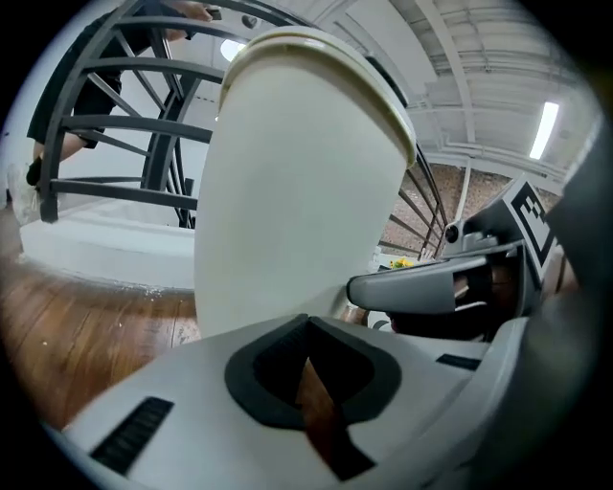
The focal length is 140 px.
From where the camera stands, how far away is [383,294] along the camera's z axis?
0.283 ft

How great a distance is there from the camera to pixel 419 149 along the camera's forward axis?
850 millimetres
